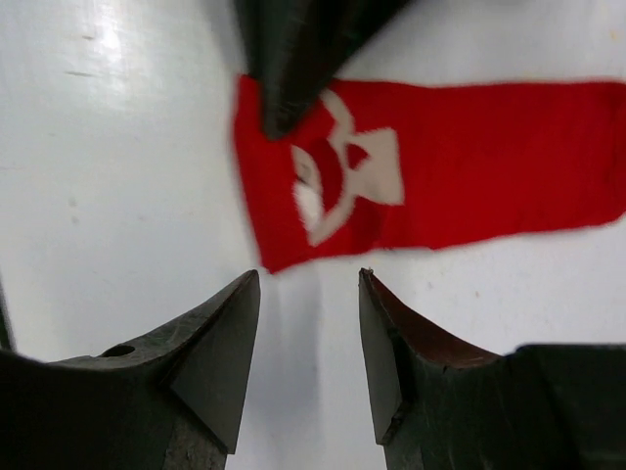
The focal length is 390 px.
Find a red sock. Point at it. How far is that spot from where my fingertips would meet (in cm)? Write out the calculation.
Where the fingertips would meet: pixel (307, 280), depth ≈ 14.9 cm
Red sock: pixel (392, 165), depth ≈ 18.8 cm
Forward = object depth - fingertip depth = 18.8 - 14.9 = 3.9 cm
Right of the fingertips ≈ 4.0 cm
Down from the fingertips ≈ -5.1 cm
Total distance = √(forward² + right² + down²) = √(3.9² + 4.0² + (-5.1)²) = 7.6 cm
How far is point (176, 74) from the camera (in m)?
0.17
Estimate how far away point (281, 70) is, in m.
0.14
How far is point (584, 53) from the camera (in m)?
0.20
